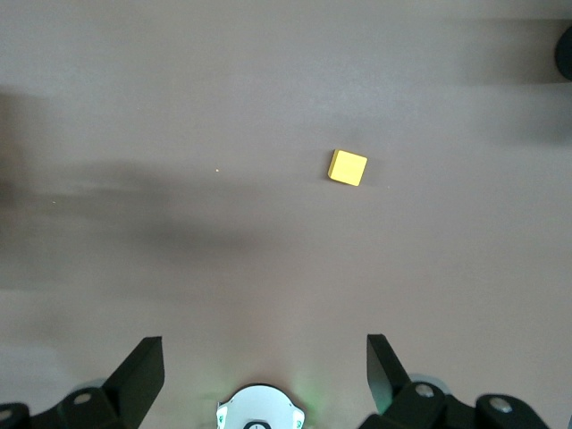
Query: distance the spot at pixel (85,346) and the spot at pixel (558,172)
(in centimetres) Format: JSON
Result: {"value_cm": 98.4}
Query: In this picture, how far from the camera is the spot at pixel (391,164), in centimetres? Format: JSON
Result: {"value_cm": 62.2}
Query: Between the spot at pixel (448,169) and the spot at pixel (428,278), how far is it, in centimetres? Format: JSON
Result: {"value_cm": 21.3}
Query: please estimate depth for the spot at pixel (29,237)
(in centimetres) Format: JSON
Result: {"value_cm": 66.3}
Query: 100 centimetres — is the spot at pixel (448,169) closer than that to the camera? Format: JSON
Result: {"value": true}
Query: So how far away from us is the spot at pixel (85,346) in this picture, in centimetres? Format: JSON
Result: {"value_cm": 71.9}
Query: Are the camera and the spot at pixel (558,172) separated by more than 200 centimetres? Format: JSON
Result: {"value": false}
